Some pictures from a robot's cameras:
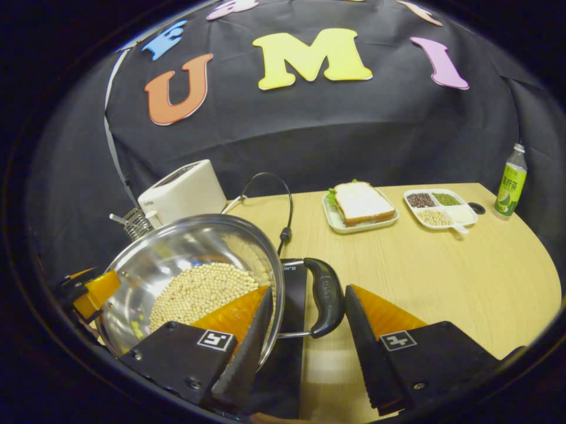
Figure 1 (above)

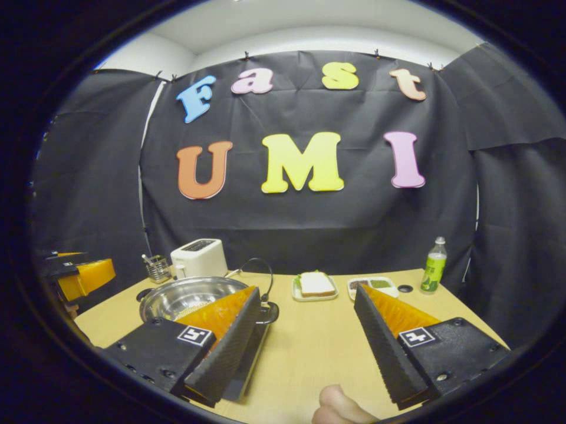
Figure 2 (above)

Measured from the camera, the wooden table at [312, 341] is 33.8cm away.
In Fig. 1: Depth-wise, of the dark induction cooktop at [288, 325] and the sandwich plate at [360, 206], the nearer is the dark induction cooktop.
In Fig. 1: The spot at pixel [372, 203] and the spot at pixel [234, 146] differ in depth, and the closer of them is the spot at pixel [372, 203].
